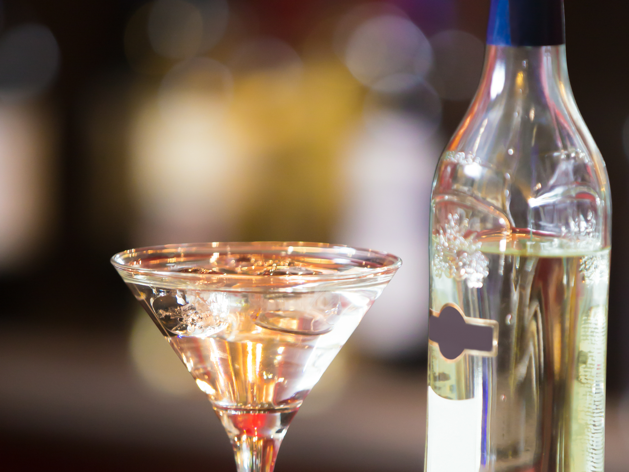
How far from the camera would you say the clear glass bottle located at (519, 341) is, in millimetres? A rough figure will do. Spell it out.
Seven hundred seventy-one millimetres
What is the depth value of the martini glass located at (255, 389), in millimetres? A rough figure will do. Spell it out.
Eight hundred two millimetres
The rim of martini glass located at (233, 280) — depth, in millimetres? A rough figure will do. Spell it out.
Seven hundred seventy-nine millimetres
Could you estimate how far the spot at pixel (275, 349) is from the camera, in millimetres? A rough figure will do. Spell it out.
Seven hundred eighty-nine millimetres
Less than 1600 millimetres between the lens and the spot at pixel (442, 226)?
Yes
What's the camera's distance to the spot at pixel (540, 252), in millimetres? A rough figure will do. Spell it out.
Seven hundred seventy-two millimetres
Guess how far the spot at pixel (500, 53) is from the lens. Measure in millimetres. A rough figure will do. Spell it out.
Seven hundred eighty-one millimetres
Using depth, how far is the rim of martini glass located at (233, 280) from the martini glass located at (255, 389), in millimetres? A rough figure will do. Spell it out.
Forty-six millimetres
